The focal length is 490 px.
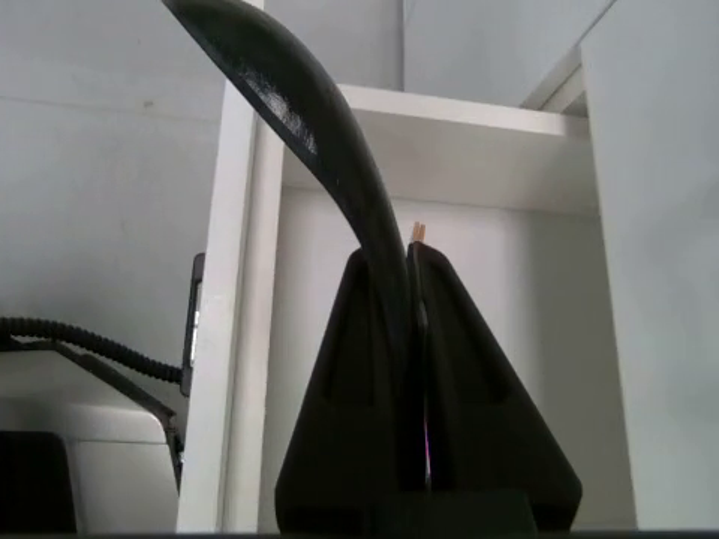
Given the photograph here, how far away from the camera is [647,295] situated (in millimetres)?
245

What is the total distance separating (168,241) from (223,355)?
1.959 ft

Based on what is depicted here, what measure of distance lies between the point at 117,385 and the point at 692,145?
1.758 feet

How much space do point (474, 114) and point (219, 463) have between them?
0.27 metres

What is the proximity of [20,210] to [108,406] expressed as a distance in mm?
472

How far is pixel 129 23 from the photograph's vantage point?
34.24 inches

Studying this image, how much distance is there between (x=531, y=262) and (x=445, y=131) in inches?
6.44

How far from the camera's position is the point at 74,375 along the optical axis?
50.5 cm

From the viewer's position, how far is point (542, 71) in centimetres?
36.6

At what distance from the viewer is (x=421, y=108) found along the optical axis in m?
0.33

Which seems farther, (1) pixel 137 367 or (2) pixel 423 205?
(1) pixel 137 367

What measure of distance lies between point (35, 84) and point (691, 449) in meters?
1.03

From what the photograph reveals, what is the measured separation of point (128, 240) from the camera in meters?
0.78

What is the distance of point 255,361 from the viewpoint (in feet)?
0.86

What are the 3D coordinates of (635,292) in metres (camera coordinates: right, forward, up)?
(0.144, 0.253, -0.012)

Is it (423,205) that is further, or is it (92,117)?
(92,117)

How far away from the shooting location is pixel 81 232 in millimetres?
776

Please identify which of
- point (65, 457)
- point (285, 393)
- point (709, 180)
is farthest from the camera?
point (65, 457)

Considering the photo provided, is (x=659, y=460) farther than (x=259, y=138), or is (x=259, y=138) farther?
(x=259, y=138)

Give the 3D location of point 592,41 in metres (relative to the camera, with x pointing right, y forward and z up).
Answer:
(0.148, 0.310, 0.146)

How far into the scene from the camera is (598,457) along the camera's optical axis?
15.89 inches

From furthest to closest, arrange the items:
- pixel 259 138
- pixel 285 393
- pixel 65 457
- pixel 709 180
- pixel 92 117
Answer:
pixel 92 117 → pixel 65 457 → pixel 285 393 → pixel 259 138 → pixel 709 180

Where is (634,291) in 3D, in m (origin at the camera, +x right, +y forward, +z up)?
(0.144, 0.255, -0.012)
